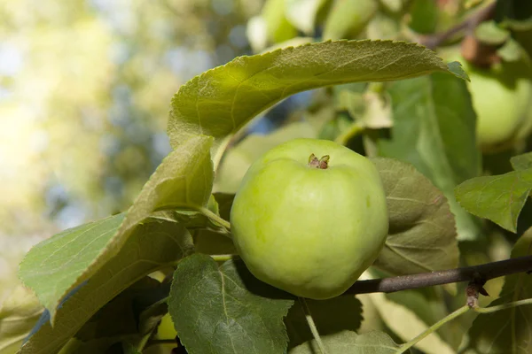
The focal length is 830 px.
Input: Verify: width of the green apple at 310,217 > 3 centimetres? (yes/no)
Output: Yes
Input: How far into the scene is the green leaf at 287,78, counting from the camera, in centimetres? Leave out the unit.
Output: 31.5
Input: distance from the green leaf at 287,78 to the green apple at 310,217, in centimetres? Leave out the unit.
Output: 5.6
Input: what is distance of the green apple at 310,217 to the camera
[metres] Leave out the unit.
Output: 0.294
